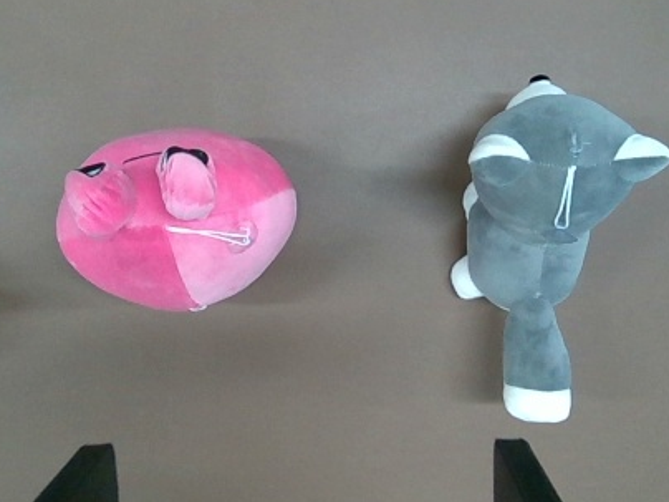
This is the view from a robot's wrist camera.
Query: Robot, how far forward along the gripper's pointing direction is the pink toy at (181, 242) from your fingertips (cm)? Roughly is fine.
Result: 29
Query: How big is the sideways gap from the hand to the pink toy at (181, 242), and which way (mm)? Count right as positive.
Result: -104
